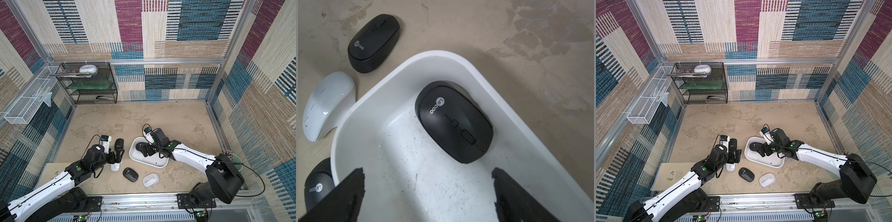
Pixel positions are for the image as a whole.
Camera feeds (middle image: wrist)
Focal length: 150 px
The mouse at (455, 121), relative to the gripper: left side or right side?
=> Right
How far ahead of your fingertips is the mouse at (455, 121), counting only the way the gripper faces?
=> ~0.070 meters
